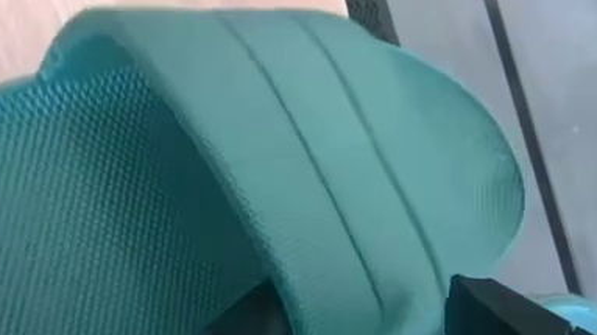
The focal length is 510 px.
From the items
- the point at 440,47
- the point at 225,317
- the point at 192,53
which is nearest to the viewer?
the point at 225,317

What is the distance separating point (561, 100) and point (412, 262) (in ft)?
7.00

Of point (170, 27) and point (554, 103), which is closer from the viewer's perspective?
point (170, 27)

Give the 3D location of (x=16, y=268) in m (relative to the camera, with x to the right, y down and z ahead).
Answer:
(-0.057, 0.021, 0.104)

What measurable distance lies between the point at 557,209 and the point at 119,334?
1948 mm

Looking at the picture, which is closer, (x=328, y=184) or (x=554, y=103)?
(x=328, y=184)

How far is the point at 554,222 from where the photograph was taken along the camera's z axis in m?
1.76

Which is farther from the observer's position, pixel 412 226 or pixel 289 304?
pixel 412 226

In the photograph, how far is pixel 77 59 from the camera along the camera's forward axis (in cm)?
10.5

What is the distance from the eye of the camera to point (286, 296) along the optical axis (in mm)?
84

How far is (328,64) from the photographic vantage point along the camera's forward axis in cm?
12.0

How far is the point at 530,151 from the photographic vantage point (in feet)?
5.90

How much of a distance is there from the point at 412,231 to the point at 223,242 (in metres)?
0.04

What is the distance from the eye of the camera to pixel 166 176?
0.380 feet

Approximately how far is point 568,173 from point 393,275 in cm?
203.0

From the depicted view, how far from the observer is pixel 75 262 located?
4.24 inches

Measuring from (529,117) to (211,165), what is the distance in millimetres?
1973

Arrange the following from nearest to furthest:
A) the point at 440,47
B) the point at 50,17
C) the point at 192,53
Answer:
the point at 192,53 < the point at 50,17 < the point at 440,47

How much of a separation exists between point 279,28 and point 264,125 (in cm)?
3.1

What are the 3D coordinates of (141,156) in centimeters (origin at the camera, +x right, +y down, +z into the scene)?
(-3.5, -0.2, 11.5)

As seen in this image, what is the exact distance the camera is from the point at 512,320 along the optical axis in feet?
0.24

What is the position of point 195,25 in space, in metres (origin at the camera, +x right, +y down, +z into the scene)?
(-0.021, -0.028, 0.105)

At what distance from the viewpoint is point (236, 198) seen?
0.09 meters
